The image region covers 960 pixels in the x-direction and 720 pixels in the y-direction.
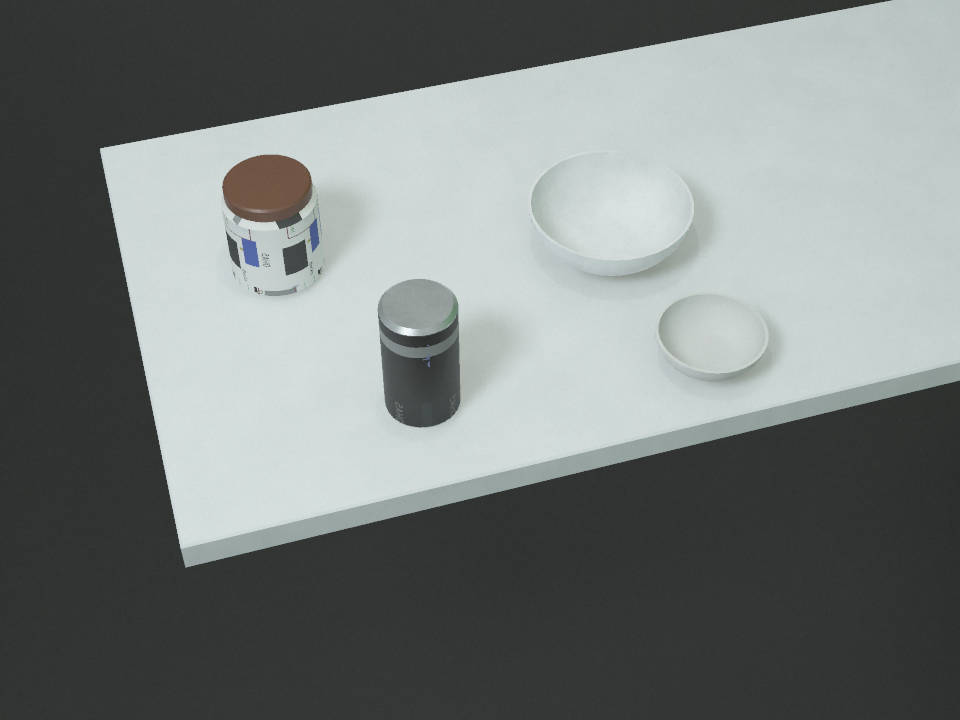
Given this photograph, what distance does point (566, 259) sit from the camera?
1398 millimetres

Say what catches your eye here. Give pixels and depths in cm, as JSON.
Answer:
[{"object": "jar", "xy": [272, 225], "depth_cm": 135.3}]

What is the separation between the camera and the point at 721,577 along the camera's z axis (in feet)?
6.567

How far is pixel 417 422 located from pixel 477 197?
307 millimetres

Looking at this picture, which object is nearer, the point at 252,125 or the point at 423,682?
the point at 252,125

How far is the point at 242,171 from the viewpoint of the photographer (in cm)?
137.8

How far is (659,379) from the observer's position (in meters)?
1.348

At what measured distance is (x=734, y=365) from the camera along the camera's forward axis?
1.353 m

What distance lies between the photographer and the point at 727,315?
4.520 feet

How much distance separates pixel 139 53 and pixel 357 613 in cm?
130.2

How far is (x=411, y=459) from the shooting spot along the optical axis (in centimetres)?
128.8

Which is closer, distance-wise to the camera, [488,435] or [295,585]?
[488,435]

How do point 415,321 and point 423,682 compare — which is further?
point 423,682

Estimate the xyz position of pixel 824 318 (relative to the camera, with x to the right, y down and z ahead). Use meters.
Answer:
(0.316, -0.038, 1.397)

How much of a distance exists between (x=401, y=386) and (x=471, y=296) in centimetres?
17.8

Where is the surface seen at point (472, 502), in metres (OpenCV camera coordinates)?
(-0.010, 0.195, 2.088)

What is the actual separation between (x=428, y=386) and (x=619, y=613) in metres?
0.792

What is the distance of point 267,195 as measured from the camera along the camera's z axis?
1.355 metres
